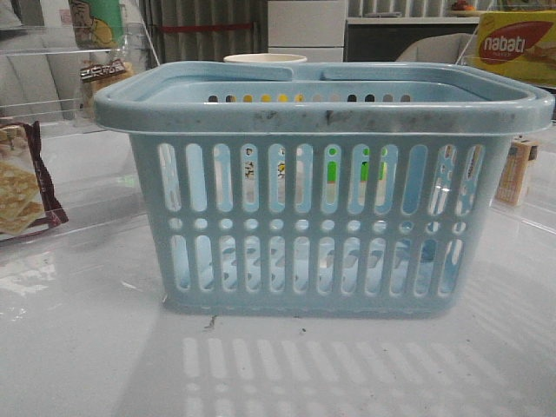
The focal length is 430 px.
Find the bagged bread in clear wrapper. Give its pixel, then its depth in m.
(95, 75), 0.544 m
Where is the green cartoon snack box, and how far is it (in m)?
(96, 24), 0.586 m
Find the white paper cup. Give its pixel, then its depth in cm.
(261, 57), 68.1 cm
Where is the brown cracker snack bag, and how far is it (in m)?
(29, 201), 0.471 m
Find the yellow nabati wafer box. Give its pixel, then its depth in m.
(520, 45), 0.587 m
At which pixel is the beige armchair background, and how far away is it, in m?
(453, 49), 1.630 m
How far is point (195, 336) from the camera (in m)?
0.340
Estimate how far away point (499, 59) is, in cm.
61.4
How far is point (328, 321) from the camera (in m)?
0.357
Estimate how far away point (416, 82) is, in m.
0.458
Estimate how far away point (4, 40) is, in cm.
53.8
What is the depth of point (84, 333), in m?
0.343
